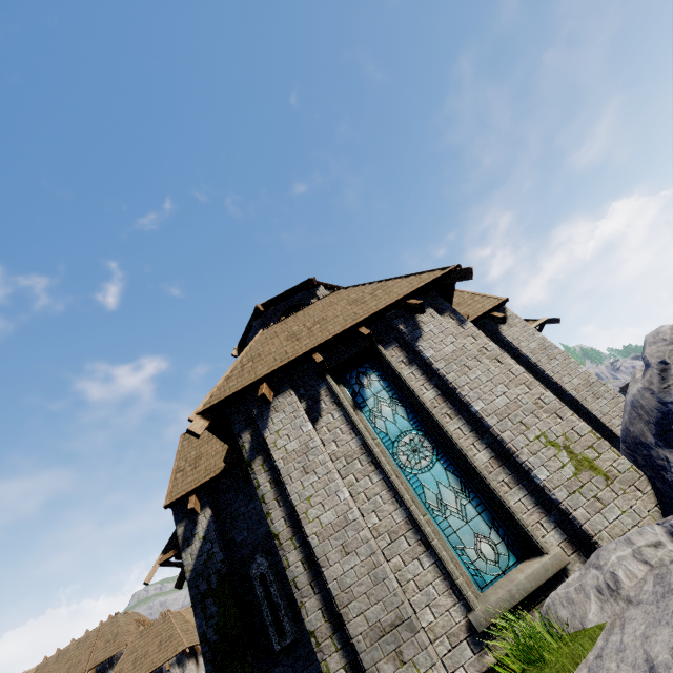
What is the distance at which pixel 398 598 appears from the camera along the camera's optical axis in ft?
16.7

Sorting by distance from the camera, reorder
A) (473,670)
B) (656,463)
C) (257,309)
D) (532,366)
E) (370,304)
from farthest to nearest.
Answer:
1. (257,309)
2. (532,366)
3. (370,304)
4. (656,463)
5. (473,670)

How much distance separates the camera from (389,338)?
810 centimetres

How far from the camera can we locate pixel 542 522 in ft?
18.0

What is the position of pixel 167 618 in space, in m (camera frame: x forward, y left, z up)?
(26.91, 13.50, -22.58)

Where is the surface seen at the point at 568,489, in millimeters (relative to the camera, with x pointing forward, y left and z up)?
(5504, -3793, -2503)

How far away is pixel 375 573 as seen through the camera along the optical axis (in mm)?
5320

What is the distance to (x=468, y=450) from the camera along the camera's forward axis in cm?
632

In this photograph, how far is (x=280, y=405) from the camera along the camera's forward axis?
24.1 ft

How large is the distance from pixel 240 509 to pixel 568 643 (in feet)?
25.3

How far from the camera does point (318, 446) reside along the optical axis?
6.67m

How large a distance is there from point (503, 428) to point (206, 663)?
816 centimetres

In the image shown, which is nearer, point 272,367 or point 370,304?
point 272,367

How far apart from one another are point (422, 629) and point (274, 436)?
154 inches

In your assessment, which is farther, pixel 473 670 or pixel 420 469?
pixel 420 469

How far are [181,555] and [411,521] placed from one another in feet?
21.6

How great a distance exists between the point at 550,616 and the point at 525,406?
3.16 meters

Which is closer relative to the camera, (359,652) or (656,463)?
(359,652)

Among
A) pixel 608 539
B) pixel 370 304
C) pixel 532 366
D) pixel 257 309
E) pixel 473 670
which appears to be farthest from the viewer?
pixel 257 309

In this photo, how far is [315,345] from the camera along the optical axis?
7684mm

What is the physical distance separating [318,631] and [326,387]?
13.7 feet

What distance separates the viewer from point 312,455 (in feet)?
21.6

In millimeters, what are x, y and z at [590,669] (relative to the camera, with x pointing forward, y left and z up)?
(3488, -2633, -3450)
